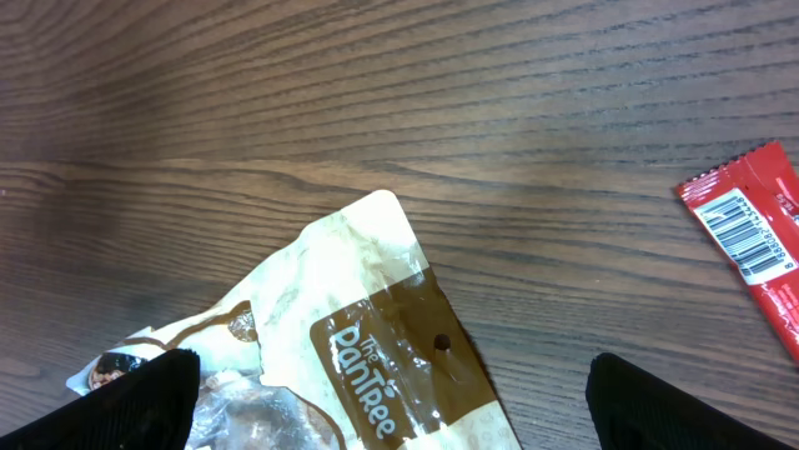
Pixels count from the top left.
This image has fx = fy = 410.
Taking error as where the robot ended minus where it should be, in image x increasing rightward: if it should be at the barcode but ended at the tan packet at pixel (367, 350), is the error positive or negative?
negative
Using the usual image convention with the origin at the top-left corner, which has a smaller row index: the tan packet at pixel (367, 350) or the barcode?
the barcode
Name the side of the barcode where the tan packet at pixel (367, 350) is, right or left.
left
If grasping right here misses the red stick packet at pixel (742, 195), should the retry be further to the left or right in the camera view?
right
